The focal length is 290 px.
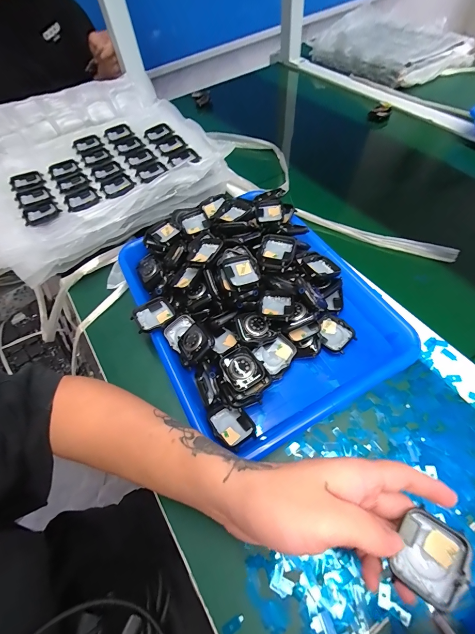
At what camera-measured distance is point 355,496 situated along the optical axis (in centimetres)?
18.0

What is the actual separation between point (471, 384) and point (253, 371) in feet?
0.744

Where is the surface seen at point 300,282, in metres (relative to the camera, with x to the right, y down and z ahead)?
(0.069, -0.037, 0.323)

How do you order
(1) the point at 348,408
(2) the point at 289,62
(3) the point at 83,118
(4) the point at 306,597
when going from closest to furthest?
(4) the point at 306,597 → (1) the point at 348,408 → (3) the point at 83,118 → (2) the point at 289,62

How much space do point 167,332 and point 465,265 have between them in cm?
91.7

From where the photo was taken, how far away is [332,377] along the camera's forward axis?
315 mm

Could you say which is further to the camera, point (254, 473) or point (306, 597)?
point (306, 597)

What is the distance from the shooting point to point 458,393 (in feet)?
0.978

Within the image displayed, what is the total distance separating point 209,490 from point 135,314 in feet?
0.698

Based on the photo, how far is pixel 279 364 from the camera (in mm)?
320

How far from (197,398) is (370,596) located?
215 mm

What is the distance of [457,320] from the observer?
411mm

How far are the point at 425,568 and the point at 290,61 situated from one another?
1.014 m

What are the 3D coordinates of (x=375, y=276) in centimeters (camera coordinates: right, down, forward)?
(20.6, -6.0, 44.0)

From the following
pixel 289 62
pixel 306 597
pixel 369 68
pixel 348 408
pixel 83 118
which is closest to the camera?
pixel 306 597

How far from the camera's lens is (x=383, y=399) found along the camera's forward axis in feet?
0.989

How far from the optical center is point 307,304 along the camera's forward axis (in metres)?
0.319

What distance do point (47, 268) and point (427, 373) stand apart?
48.6 cm

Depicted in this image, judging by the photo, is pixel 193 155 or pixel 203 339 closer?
pixel 203 339

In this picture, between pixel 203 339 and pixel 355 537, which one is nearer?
pixel 355 537

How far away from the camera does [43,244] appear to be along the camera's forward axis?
379 millimetres

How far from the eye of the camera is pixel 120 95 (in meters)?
0.565

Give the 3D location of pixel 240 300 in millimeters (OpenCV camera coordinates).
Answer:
(4, -18, 327)
